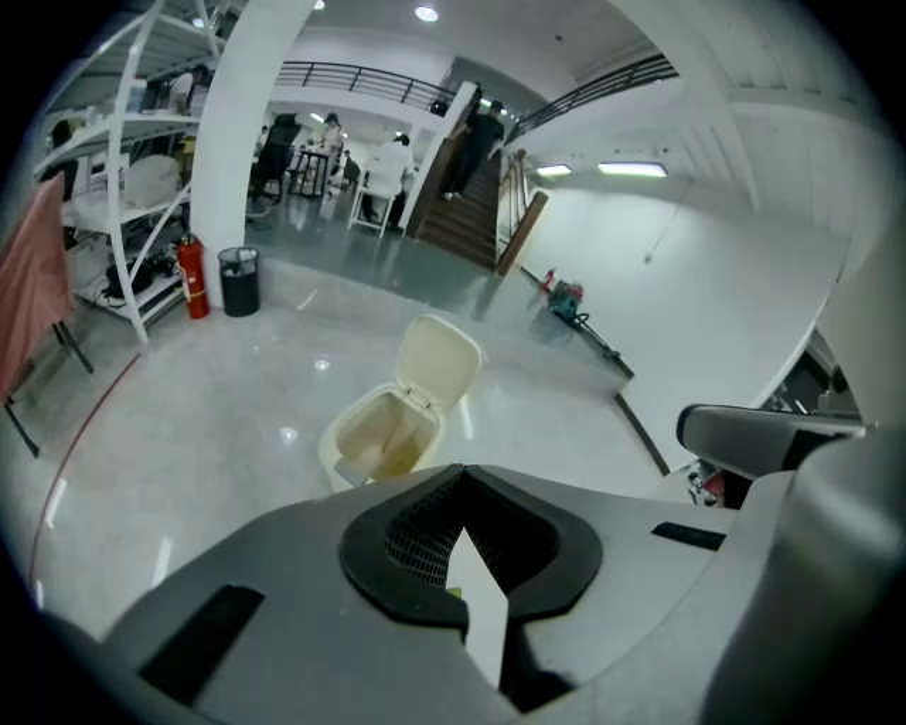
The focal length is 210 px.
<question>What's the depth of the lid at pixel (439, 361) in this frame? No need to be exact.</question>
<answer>0.47 metres</answer>
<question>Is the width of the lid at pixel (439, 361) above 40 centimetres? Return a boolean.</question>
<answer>False</answer>
